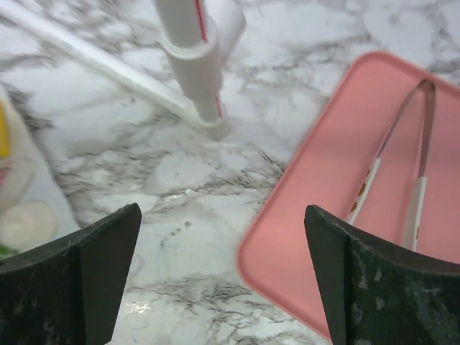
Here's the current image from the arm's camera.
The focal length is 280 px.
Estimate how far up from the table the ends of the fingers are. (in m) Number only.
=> 0.169
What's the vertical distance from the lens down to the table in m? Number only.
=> 0.318
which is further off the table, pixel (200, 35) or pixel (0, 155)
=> pixel (200, 35)
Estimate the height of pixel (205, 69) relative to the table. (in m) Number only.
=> 0.154
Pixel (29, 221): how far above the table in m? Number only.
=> 0.027
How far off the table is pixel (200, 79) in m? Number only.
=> 0.142
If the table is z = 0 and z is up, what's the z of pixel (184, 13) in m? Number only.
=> 0.195
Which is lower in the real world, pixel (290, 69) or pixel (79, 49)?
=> pixel (290, 69)
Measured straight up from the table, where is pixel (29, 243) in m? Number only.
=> 0.019
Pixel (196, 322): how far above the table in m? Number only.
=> 0.000
